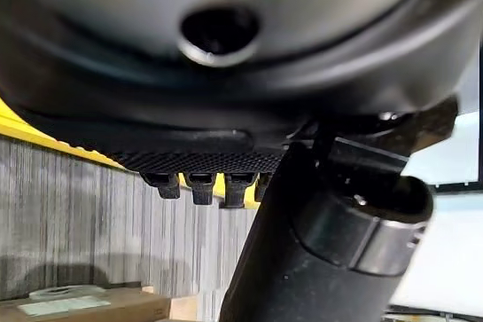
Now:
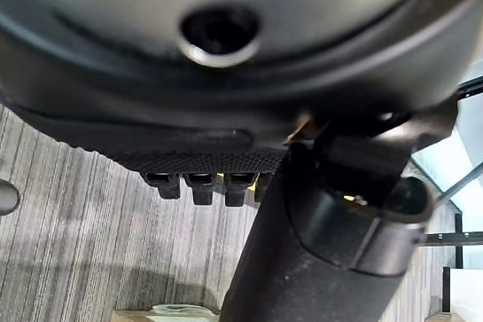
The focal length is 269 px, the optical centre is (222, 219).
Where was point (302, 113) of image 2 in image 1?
on the gripper
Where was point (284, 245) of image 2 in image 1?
on the gripper
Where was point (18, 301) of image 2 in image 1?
out of view
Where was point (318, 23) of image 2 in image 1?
on the gripper
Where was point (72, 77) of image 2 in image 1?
on the gripper
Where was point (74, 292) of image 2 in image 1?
out of view
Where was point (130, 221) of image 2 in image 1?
out of view
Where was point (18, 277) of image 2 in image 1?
out of view
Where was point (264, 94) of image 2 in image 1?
on the gripper
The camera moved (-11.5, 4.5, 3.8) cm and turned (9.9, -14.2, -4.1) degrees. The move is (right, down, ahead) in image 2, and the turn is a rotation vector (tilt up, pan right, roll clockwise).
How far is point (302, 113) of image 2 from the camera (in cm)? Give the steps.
Match in image 1: it moves with the camera, so can't triangulate
Depth ≈ 5.6 cm
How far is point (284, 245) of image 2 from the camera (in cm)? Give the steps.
Match in image 1: it moves with the camera, so can't triangulate
Depth ≈ 6.4 cm
